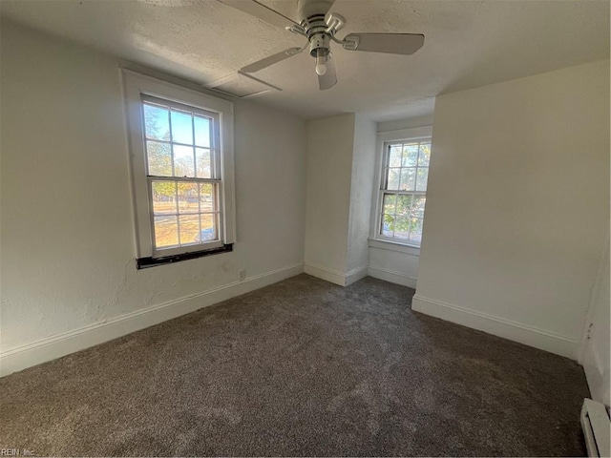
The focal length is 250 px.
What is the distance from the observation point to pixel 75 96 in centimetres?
183

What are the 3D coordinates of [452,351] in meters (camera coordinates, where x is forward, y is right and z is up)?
(2.11, 1.22, -1.02)

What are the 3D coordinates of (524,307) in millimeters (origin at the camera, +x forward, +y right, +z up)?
(2209, 1901, -683)

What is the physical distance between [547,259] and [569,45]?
1.52 meters

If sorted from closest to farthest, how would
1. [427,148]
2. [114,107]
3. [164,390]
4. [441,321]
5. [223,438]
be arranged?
[223,438] < [164,390] < [114,107] < [441,321] < [427,148]

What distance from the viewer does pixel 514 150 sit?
2.14 metres

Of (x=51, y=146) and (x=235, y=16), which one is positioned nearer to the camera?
(x=235, y=16)

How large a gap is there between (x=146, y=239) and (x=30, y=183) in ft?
2.65

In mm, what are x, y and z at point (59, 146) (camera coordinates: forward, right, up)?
(1789, -1727, 580)

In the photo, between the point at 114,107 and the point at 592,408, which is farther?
the point at 114,107

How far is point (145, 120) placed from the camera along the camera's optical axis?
2180 millimetres

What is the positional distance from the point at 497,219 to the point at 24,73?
3680mm

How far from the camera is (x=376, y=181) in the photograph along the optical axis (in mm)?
3680

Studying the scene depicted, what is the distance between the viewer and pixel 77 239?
75.9 inches

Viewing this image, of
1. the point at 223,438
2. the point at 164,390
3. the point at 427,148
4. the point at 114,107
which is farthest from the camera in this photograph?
the point at 427,148

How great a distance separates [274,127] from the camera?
125 inches

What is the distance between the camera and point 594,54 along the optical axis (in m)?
1.71

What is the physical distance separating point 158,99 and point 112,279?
5.19ft

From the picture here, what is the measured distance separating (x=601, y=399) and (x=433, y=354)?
0.91 m

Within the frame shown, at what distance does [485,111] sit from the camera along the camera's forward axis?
224 cm

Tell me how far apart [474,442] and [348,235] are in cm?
231

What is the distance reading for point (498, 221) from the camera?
2.25 m

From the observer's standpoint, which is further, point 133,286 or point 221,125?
point 221,125
